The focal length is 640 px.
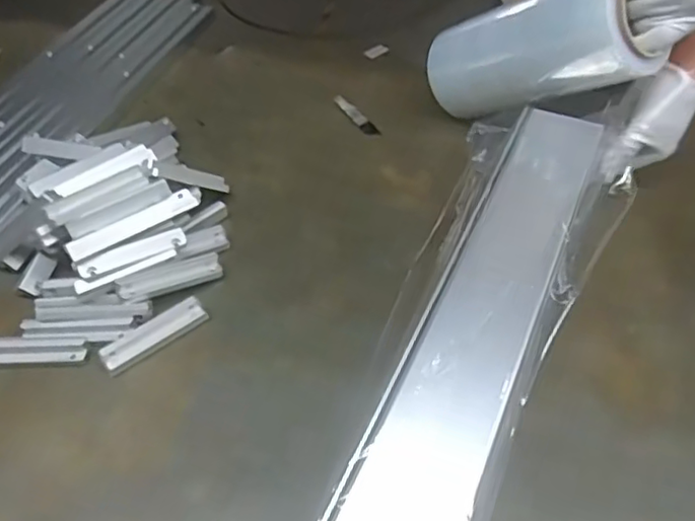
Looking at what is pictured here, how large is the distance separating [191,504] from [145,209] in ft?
0.921

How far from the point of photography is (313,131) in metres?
0.785

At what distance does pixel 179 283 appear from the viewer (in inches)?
24.13

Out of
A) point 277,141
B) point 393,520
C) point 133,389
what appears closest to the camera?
point 393,520

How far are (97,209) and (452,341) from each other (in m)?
0.357

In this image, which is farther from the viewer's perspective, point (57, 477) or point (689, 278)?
point (689, 278)

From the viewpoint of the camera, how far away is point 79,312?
592 mm

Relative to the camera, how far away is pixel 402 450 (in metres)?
0.421

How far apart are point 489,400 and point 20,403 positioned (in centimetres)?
39.6

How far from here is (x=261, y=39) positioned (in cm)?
226.8

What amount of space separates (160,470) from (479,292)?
0.941ft

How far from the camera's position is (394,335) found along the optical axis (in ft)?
1.866

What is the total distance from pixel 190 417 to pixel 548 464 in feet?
0.963

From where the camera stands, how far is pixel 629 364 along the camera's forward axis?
1.849 ft

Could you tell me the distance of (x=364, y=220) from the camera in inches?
27.34

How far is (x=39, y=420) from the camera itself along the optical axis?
539 mm

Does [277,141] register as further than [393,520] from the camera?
Yes

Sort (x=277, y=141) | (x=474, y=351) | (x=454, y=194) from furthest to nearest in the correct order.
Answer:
(x=277, y=141) > (x=454, y=194) > (x=474, y=351)

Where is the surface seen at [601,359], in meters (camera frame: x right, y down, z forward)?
(0.225, 0.088, 0.567)

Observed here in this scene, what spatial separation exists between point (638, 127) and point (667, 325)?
7.91 inches

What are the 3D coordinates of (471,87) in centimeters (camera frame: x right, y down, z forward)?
(14.0, -19.5, 72.0)

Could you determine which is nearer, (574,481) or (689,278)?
(574,481)

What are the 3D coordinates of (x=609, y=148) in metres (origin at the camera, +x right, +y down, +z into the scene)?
(0.266, -0.114, 0.649)
